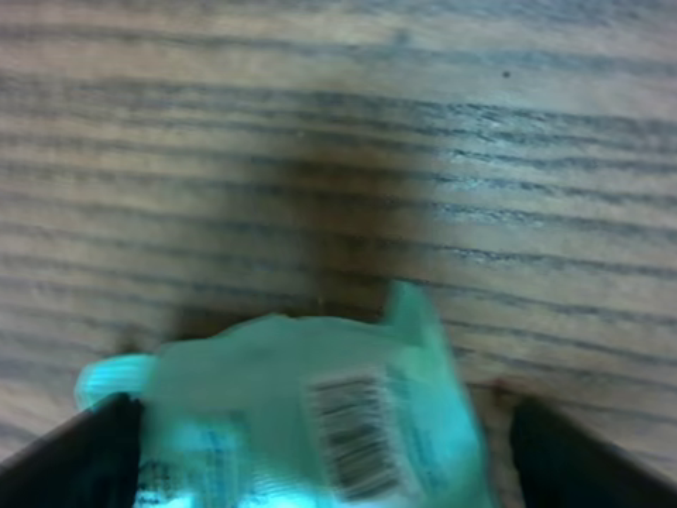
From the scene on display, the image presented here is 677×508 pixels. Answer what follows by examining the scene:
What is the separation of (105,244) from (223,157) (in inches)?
1.41

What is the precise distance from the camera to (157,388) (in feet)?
0.309

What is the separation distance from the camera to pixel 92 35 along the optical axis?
0.338 ft

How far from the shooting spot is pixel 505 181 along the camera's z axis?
0.327ft

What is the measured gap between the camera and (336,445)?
0.082 meters

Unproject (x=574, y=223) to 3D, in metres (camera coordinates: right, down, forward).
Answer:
(0.052, -0.007, 0.100)

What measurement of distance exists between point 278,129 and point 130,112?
35 millimetres

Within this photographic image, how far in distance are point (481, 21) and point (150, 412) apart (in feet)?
0.347

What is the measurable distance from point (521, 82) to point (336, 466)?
0.086 m

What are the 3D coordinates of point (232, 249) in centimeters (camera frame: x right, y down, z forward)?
(-2.5, -0.1, 10.6)

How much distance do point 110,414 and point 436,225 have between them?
7.5 centimetres

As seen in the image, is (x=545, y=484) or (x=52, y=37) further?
(x=52, y=37)

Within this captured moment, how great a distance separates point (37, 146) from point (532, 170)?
0.374 feet

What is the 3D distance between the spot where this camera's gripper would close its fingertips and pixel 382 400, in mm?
14

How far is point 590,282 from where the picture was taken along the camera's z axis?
10.1 cm

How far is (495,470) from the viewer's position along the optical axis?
4.24 inches

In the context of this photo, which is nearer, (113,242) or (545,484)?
(545,484)

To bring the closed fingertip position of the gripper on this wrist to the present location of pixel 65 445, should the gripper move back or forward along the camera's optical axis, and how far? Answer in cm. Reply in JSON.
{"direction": "back", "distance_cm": 2.5}

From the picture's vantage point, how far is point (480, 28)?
0.097 meters

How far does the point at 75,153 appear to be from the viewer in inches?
4.19

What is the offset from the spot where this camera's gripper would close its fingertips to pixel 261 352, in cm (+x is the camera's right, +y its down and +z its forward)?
(-1.6, -1.4, 0.1)

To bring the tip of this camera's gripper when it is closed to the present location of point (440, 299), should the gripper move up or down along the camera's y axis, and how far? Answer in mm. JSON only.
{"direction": "up", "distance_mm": 24}

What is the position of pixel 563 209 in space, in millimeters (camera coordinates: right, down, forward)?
(49, -10, 100)

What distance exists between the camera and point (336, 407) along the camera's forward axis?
8.5 centimetres
